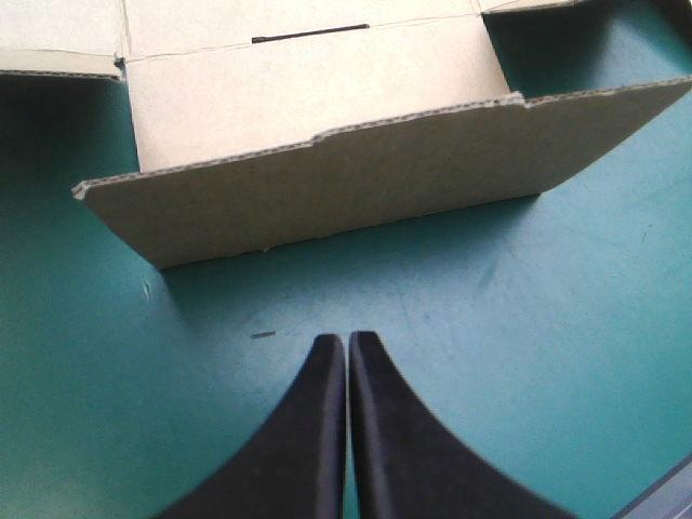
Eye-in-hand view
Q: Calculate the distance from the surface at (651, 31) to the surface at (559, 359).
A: I'd say 191 mm.
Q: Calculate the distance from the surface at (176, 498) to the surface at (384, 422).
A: I'd say 150 mm.
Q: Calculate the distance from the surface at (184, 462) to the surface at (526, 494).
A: I'd say 170 mm.
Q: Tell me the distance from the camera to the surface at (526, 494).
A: That's 61 mm.
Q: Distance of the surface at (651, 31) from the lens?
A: Around 292 mm.
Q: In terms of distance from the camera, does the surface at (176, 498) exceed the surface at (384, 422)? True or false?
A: True.
